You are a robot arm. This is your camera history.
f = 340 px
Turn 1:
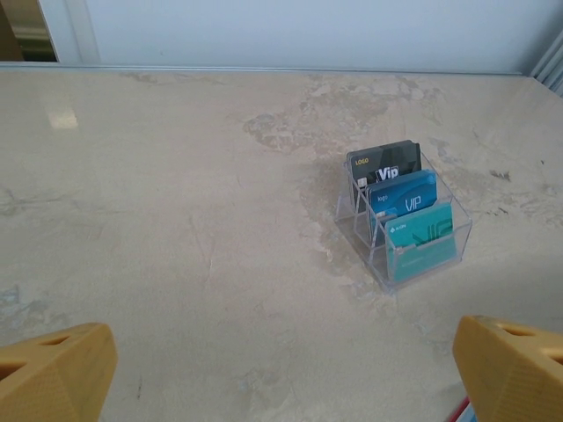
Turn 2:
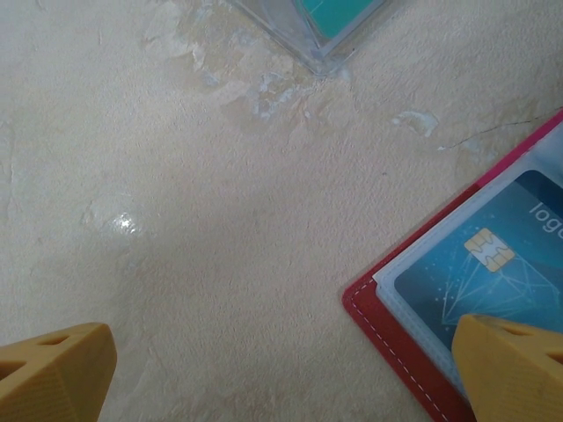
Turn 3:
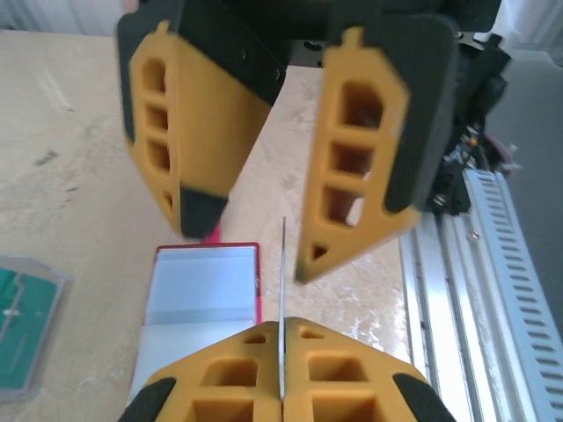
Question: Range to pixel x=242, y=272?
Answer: ~327mm

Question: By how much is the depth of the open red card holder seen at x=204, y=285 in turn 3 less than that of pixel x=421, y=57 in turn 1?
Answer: 416mm

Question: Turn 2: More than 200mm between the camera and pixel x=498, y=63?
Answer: No

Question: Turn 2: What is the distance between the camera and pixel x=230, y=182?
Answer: ~138mm

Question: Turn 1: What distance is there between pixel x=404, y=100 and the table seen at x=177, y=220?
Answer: ~433mm

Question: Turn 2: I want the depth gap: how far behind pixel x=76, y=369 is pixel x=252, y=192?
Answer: ~55mm

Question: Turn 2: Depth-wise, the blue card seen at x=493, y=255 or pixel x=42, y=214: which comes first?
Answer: The blue card seen at x=493, y=255

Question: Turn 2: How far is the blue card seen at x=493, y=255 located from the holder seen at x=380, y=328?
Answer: ~40mm

